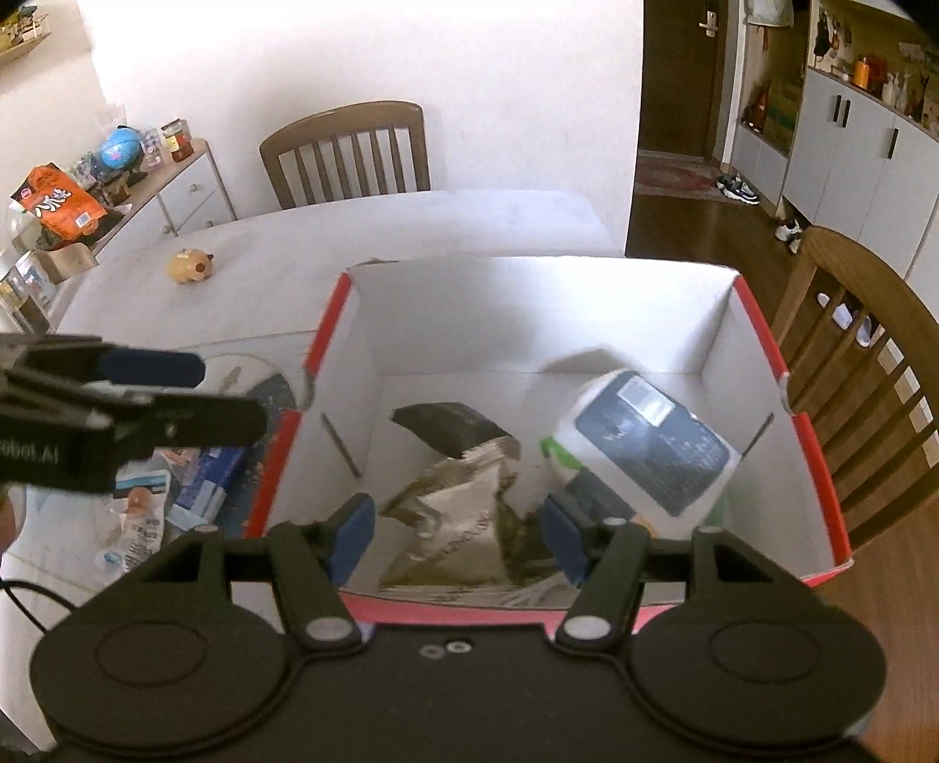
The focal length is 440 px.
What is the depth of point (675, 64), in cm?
186.0
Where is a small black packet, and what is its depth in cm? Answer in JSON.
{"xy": [452, 425], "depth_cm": 26.9}
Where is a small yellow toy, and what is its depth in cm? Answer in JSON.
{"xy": [191, 265], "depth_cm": 49.1}
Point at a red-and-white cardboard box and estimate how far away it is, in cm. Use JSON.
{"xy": [821, 469], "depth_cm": 16.0}
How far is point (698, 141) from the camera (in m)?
2.27
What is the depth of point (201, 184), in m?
1.04
